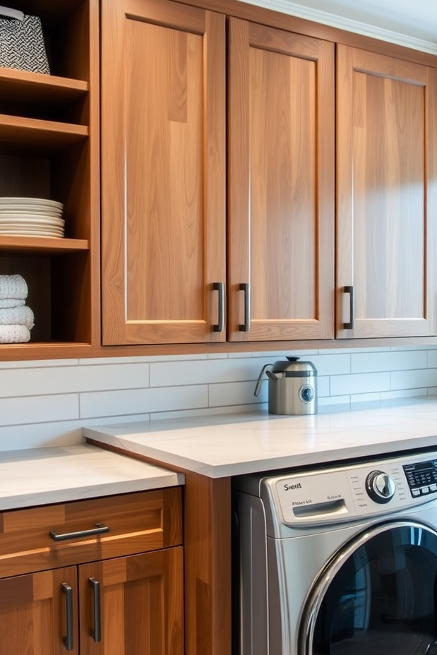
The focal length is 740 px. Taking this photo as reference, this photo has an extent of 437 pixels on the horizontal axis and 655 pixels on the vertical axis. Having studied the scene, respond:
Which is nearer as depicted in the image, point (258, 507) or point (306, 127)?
point (258, 507)

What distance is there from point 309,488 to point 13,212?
1.12 meters

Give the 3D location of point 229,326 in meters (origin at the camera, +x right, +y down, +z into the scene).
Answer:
(0.03, 0.00, 2.42)

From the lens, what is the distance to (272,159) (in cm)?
252

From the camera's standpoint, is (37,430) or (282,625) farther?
(37,430)

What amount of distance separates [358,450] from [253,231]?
83cm

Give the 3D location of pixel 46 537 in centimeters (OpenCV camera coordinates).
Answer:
(-43, 52, 182)

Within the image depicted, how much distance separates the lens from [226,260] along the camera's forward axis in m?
2.41

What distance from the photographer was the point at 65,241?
2118mm

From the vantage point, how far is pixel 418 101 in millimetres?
2904

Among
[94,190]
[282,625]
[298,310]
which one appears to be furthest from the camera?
[298,310]

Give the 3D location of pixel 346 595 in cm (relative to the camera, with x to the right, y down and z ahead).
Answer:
(34, 70, 191)

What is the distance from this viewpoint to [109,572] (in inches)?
75.1

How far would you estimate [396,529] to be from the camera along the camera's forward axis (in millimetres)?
2000

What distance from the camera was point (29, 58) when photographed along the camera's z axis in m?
2.14

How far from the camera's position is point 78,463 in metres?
2.14

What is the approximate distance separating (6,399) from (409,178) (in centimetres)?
171

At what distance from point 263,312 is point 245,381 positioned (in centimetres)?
45

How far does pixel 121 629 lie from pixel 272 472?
57 cm

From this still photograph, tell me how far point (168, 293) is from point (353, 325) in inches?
30.4

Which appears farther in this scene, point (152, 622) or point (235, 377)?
point (235, 377)

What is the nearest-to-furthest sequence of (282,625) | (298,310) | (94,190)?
(282,625), (94,190), (298,310)

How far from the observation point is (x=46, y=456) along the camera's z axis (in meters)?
2.26
